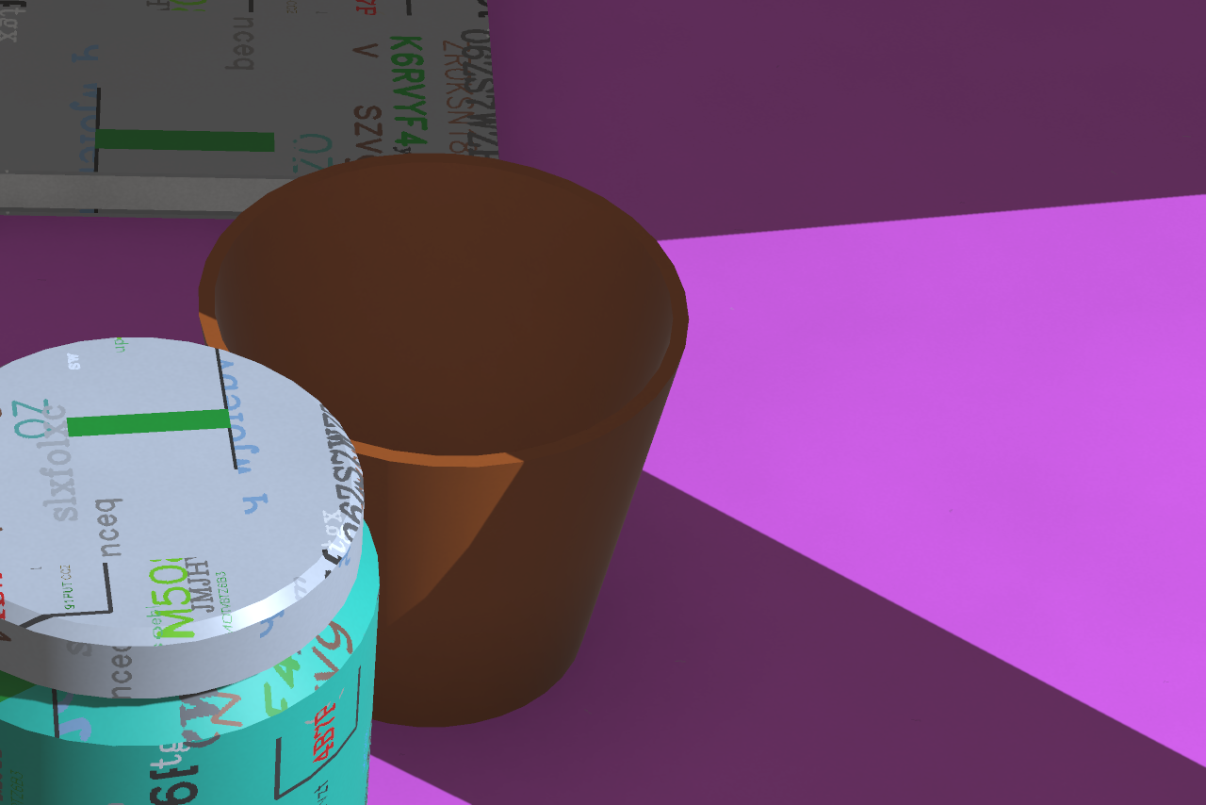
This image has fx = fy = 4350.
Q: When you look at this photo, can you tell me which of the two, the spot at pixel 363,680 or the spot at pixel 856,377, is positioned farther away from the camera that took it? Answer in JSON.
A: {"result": "spot at pixel 856,377"}
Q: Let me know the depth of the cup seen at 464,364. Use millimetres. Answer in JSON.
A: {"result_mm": 866}
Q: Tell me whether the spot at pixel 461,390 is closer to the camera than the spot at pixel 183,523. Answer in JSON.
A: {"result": false}
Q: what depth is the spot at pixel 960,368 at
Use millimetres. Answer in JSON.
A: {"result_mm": 933}
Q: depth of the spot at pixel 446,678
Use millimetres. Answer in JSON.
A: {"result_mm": 827}
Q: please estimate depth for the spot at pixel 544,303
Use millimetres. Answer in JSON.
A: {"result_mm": 854}
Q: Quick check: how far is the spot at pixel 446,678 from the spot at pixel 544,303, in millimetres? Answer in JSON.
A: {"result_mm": 79}
